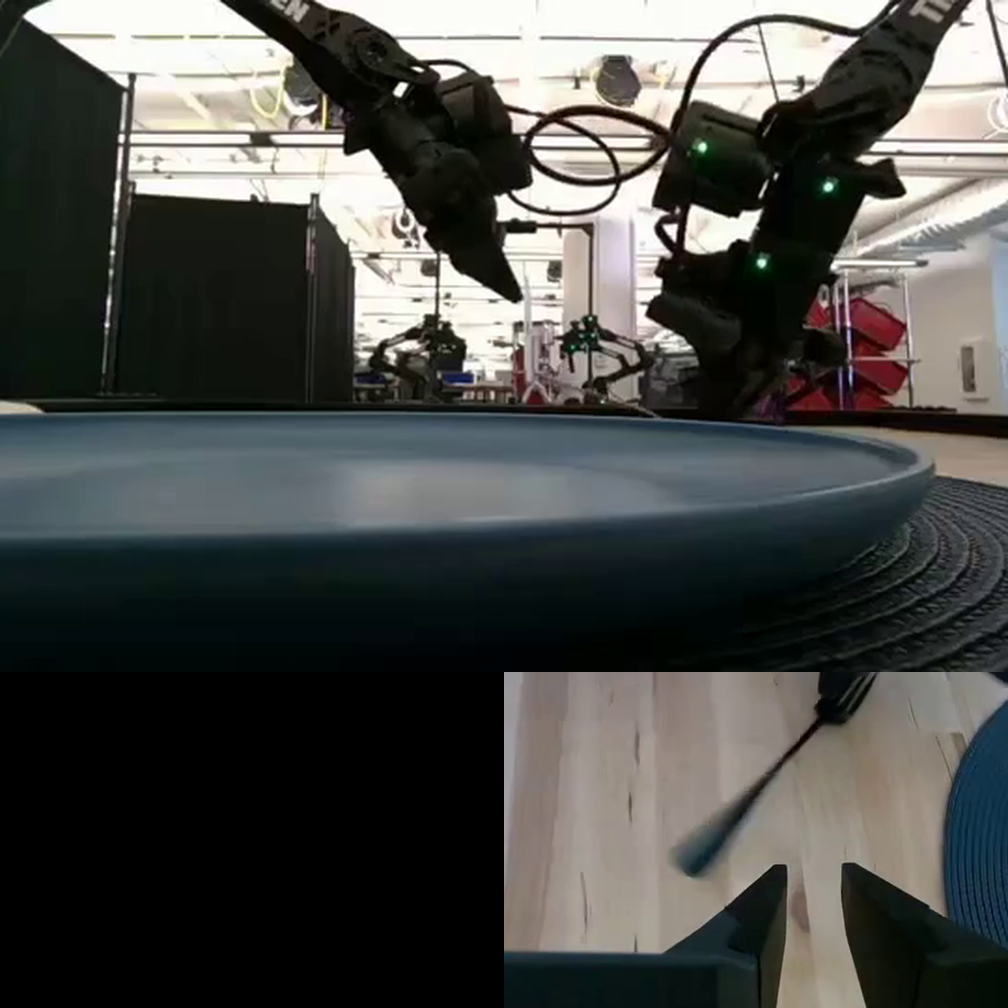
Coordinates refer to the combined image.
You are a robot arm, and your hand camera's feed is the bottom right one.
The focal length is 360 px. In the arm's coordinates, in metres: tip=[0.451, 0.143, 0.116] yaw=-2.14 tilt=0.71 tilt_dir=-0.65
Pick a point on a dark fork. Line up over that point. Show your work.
Dark fork: pixel (760, 787)
Where the gripper would land: (790, 916)
Error right in the image: about -0.020 m
Error up in the image: about 0.081 m
Image right, in the arm's axes = (cos(yaw), sin(yaw)) = (cos(-2.14), sin(-2.14)) = (-0.539, -0.842)
Image up, in the arm's axes = (-sin(yaw), cos(yaw)) = (0.842, -0.539)
Move = error right * image right + error up * image up = -0.020 * (-0.539, -0.842) + 0.081 * (0.842, -0.539) = (0.079, -0.027) m
Target = tip + move = (0.451, 0.143) + (0.079, -0.027) = (0.530, 0.116) m
Distance to move = sqrt(0.079^2 + (-0.027)^2) = 0.083 m
Lined up to begin with (within 0.02 m)? 0.083 >= 0.02, so no
